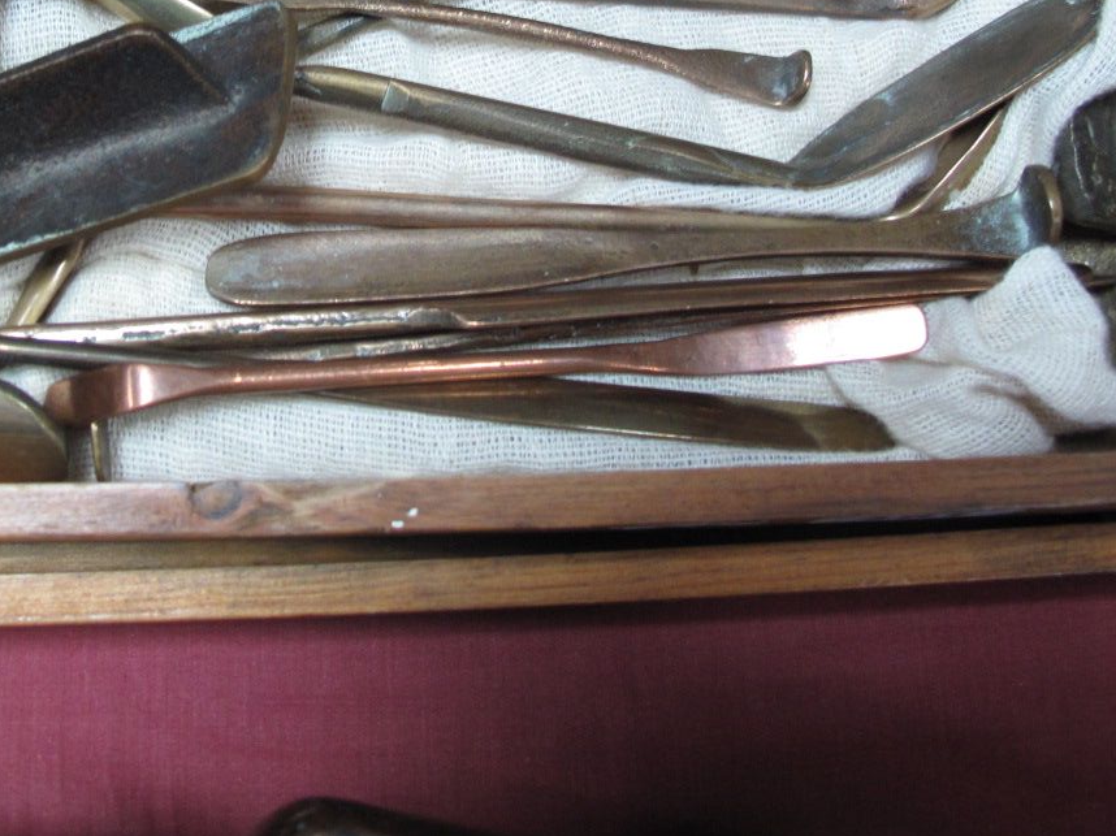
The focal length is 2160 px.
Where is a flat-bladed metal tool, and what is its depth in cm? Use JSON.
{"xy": [544, 360], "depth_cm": 41.2}
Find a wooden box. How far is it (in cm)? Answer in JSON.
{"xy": [297, 537], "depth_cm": 41.4}
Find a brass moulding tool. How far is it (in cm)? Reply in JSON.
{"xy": [311, 325], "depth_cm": 40.8}
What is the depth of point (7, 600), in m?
0.406
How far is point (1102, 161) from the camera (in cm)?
42.7
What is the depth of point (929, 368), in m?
0.415
